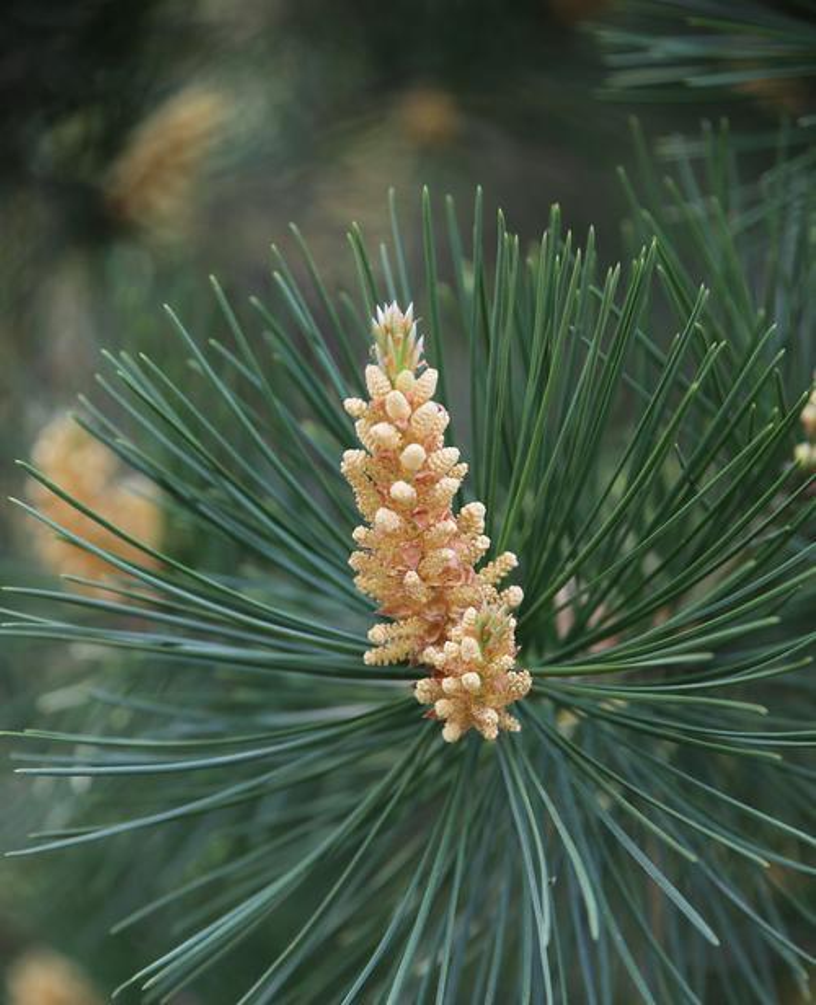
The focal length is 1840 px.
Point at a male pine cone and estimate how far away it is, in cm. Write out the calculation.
Location: (430, 545)
Edge pixels: (377, 310), (485, 738)
Apparent size = sqrt((485 - 377)^2 + (738 - 310)^2) = 441 px
True size: about 7.0 cm
Distance = focal length * true size / apparent size = 1840 * 7.0 / 441 = 29.2 cm
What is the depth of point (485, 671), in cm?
29.4
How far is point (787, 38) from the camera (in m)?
0.386
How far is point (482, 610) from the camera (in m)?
0.292
